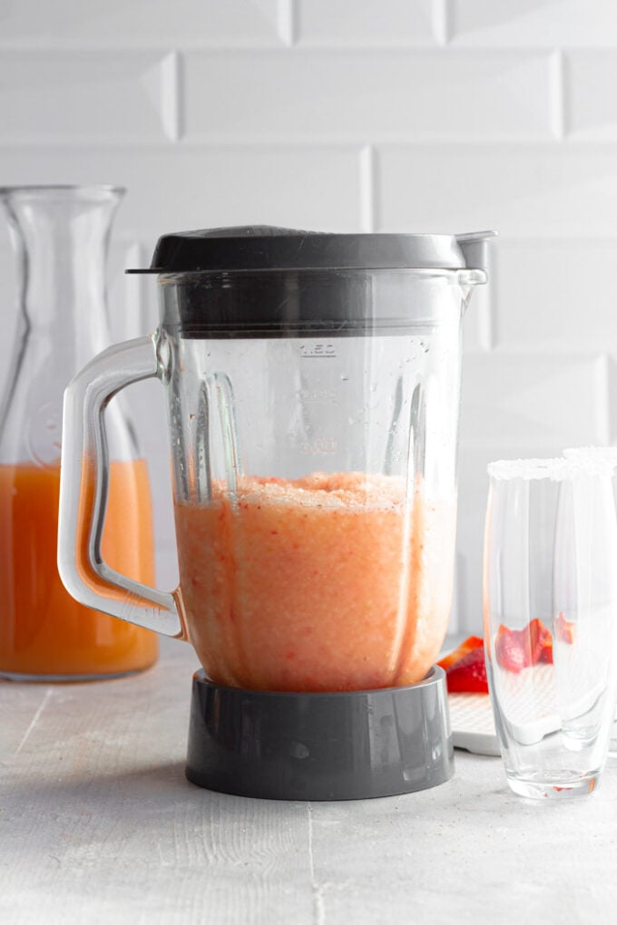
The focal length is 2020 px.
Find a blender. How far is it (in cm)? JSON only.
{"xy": [294, 499], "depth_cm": 93.6}
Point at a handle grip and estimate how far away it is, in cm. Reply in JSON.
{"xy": [94, 493], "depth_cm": 98.6}
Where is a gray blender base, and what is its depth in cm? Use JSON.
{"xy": [319, 742], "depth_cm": 93.8}
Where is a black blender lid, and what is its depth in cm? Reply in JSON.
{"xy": [310, 249], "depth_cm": 90.9}
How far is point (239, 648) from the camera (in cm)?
95.5
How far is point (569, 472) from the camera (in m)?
0.920
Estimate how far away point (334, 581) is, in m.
0.934
